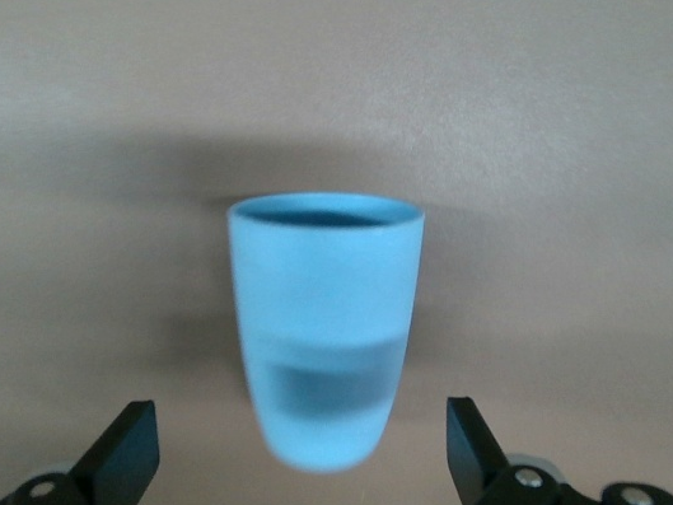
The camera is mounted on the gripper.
### fingers -> the cup at (322, 304): lateral, vertical, depth?
6 mm right, 32 mm up and 11 mm forward.

